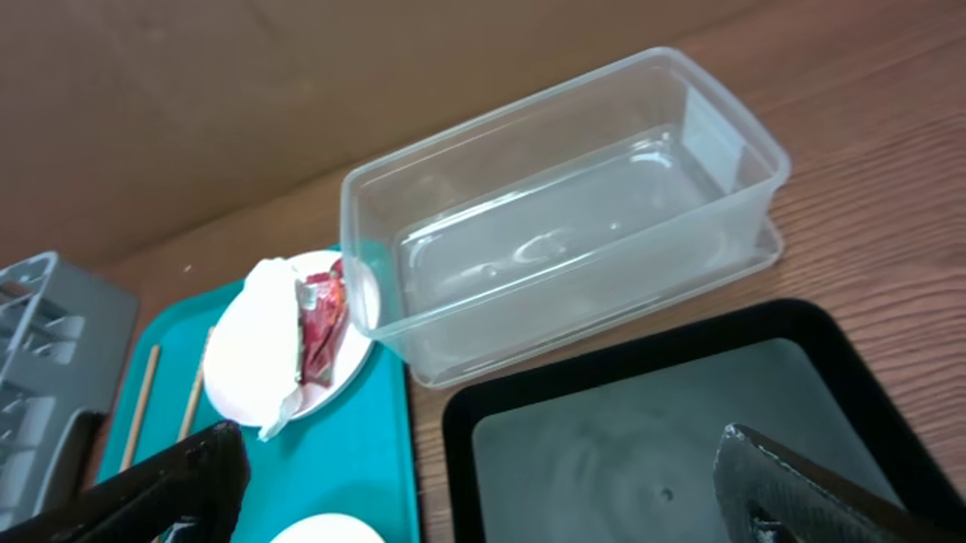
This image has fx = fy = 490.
the black tray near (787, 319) side-to-side offset from the gripper axis ... right: 214mm
forward distance from the gripper tips along the gripper's axis to the black tray ... 224mm
